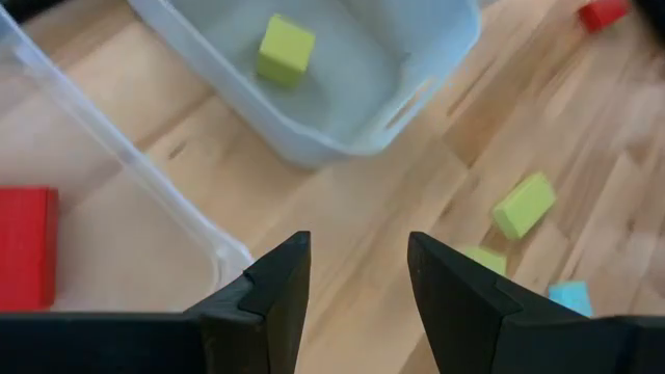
After rotating this photo by 360 degrees, is the red block at column 28, row 203 to the right or left of the yellow-green block at column 287, row 45?
left
Viewing this image upside down (turned, not mirrored), which side of the yellow-green block at column 287, row 45 is the red block at column 28, row 203 on, left or right?
right
